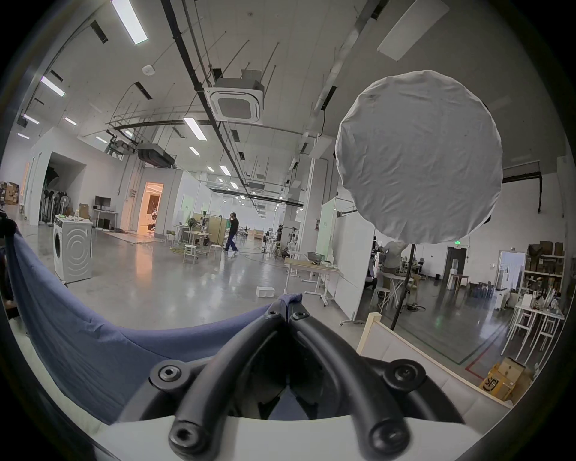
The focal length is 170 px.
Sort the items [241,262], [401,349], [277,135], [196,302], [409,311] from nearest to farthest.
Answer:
[401,349]
[196,302]
[409,311]
[241,262]
[277,135]

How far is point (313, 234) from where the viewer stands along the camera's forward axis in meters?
5.670

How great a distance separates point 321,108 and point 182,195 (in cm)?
596.6

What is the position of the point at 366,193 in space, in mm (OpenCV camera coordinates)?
(382, -183, 760)

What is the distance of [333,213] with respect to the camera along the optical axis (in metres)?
3.582

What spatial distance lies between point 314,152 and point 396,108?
13.364 feet

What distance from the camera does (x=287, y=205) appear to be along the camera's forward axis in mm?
7047

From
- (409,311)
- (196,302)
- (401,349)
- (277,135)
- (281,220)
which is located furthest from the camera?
(281,220)

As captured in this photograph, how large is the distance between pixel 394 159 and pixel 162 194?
758.9 centimetres

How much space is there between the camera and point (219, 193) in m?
6.842

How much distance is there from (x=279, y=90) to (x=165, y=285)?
5381 millimetres

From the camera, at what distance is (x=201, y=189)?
6742 mm

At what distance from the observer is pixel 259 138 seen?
6106 mm

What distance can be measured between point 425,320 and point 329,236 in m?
2.805

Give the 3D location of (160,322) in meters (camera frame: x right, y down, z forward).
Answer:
(-1.449, 1.033, 1.381)

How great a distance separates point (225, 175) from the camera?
716.0 cm

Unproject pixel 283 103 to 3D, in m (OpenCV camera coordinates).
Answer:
(-0.140, -3.849, 4.253)

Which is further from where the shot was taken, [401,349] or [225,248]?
[225,248]

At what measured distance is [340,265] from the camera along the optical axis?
3177mm

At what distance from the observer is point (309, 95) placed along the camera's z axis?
3.791m

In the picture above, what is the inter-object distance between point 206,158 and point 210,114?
4.036 metres

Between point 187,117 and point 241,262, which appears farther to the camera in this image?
point 241,262

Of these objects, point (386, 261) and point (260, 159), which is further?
point (260, 159)
